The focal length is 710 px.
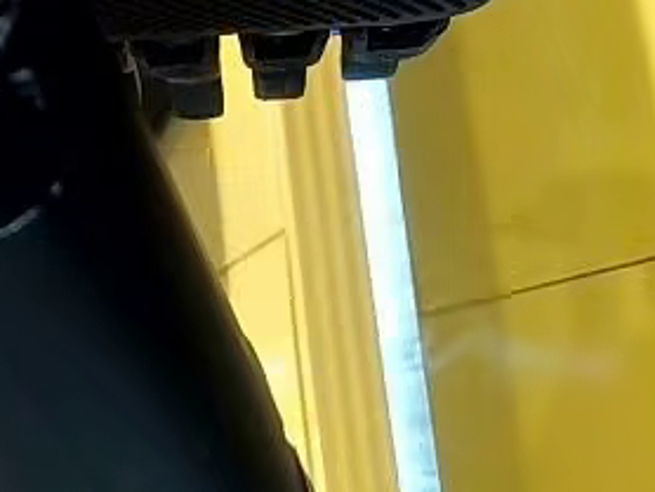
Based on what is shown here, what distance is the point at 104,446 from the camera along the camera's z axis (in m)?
0.064

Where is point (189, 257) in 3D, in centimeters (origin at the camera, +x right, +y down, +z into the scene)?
(-1.4, 0.1, 6.8)

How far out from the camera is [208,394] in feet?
0.227

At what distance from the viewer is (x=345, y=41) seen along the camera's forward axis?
0.417 ft

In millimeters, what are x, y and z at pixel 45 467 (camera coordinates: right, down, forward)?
(-27, 21, 63)

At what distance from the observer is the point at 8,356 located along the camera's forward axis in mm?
57

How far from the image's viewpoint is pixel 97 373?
2.39 inches

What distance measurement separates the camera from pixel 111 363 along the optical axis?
0.200ft

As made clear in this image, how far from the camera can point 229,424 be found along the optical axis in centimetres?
7.2

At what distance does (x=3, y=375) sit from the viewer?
58mm

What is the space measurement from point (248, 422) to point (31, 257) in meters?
0.032

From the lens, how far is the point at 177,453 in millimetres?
68

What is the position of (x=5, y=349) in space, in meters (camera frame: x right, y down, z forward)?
(-0.028, 0.009, 0.057)
